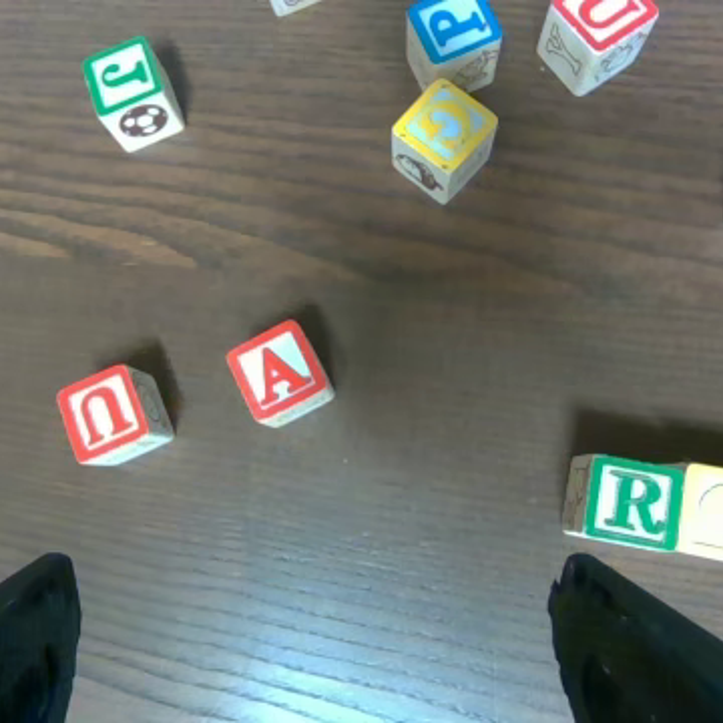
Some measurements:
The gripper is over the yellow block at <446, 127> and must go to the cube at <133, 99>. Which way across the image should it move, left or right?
left

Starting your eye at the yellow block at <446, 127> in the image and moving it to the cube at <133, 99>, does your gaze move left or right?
left

